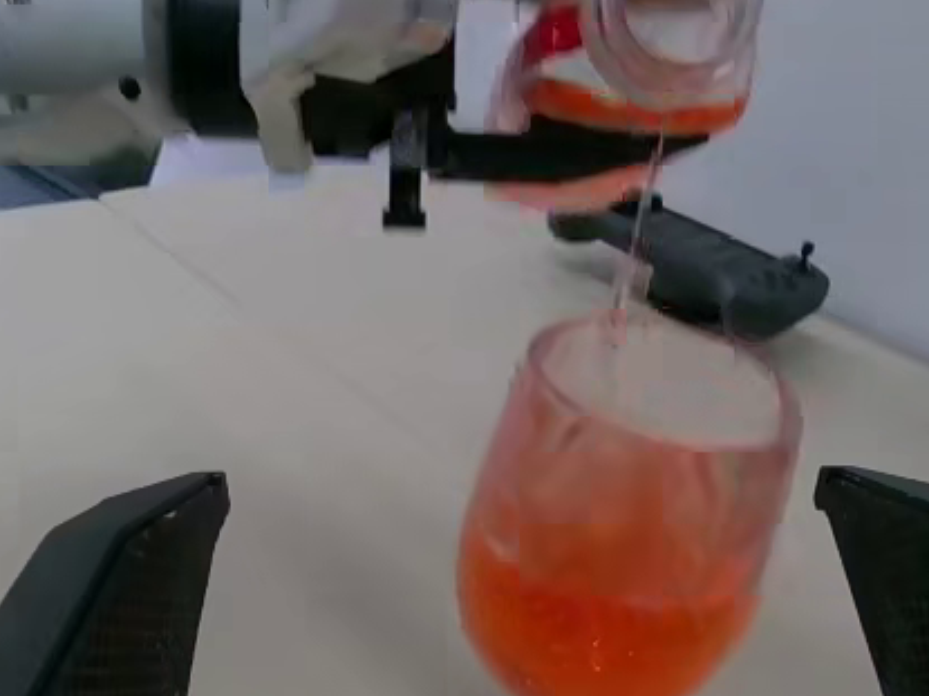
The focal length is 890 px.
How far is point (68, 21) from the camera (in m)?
0.200
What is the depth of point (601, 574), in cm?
17.1
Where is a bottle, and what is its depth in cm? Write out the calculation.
Location: (639, 36)
Endpoints: (525, 20), (758, 26)
Apparent size = √((758 − 525)² + (26 − 20)²) = 233 px
True size ≈ 5.3 cm
Depth = focal length × true size ÷ apparent size = 890 × 5.3 ÷ 233 = 20.2 cm
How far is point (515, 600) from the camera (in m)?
0.183
